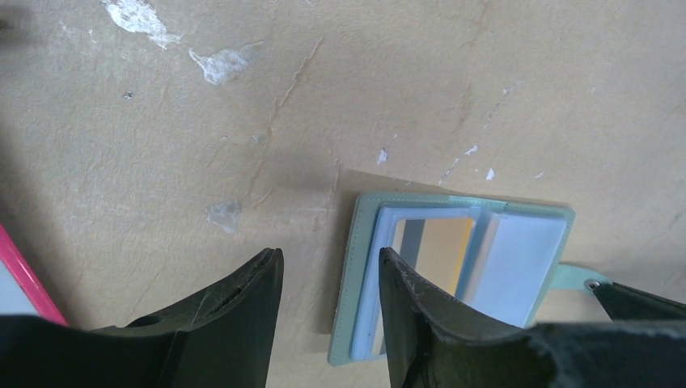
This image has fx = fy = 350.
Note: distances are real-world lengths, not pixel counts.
Euclidean distance the point at (347, 299) to the point at (212, 319): 14 centimeters
Euclidean the point at (297, 115)–the point at (258, 115): 2 centimeters
deeper object, the point at (139, 179) vs the point at (212, 319): the point at (139, 179)
the point at (173, 309) camera depth: 8 centimeters
camera-to-point at (297, 115) distance: 16 centimeters
closer to camera (the point at (258, 115) vs the point at (347, 299)): the point at (258, 115)
the point at (48, 113) depth: 14 centimeters
straight-line distance the point at (48, 113) to the point at (173, 309): 11 centimeters
